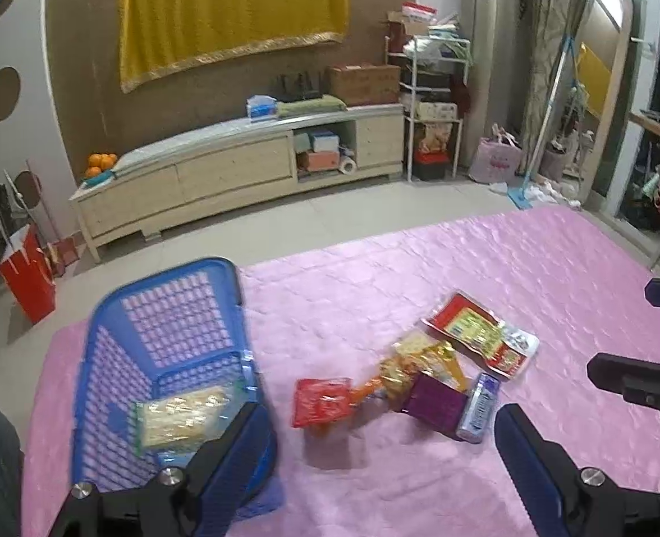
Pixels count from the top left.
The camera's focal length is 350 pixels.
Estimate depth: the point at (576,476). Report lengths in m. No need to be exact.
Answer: 0.06 meters.
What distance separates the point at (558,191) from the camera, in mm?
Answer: 1693 millimeters.
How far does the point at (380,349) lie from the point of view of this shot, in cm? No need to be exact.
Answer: 41 centimeters.
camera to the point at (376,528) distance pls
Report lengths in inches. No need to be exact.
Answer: 9 inches.
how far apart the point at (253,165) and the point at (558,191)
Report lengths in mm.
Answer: 1704 millimeters.
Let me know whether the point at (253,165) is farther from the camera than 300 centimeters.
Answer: No.
